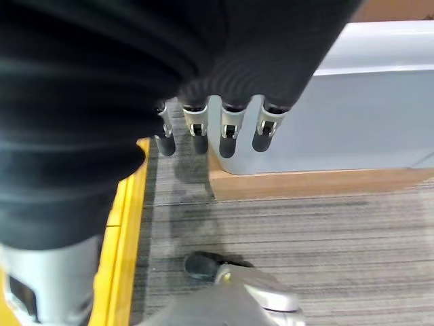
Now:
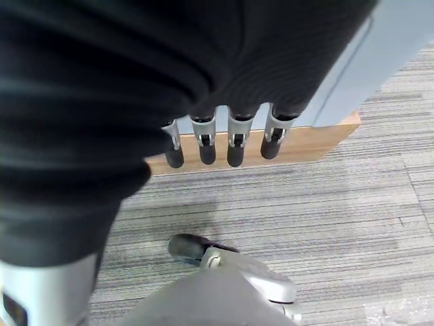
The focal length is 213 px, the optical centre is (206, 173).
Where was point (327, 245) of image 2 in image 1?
[405, 284]
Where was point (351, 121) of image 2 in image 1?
out of view
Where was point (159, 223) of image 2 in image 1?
[230, 251]
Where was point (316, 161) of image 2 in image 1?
[391, 193]
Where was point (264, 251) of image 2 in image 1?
[339, 287]
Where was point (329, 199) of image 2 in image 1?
[406, 234]
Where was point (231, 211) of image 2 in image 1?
[302, 242]
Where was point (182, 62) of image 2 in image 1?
on the gripper
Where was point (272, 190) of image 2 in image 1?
[344, 222]
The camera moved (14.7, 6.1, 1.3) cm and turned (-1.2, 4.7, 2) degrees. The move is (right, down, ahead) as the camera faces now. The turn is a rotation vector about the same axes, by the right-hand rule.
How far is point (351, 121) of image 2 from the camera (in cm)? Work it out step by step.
Same point in image 1: out of view, so can't triangulate
Depth by eye ≈ 43.9 cm
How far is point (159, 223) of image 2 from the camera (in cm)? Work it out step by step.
Same point in image 1: (230, 251)
Lens distortion: small
Corrected for the turn = (230, 251) rotated by (1.2, -4.7, -2) degrees = (215, 245)
Parallax in x = 215 − 159 = 56 px
Pixels from centre = 215 − 206 = 9 px
Depth = (focal length × move right − pixels from centre × move ahead) ÷ parallax = (213 × 14.7 − 9 × 1.3) ÷ 56 = (3131.1 − 11.7) ÷ 56 = 3119.4 ÷ 56 = 55.7 cm
